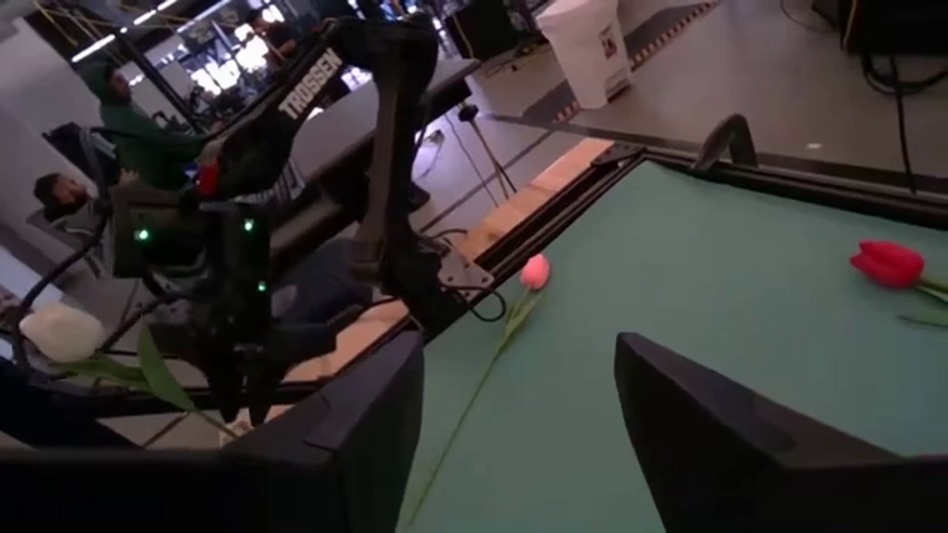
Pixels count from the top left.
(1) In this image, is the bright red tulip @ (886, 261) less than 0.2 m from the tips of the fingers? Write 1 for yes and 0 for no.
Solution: 0
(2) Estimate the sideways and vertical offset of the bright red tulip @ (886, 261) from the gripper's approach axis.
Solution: right by 0.320 m, then down by 0.074 m
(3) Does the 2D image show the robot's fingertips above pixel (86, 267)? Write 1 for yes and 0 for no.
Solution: 0
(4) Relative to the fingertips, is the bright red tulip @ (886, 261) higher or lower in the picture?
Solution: higher
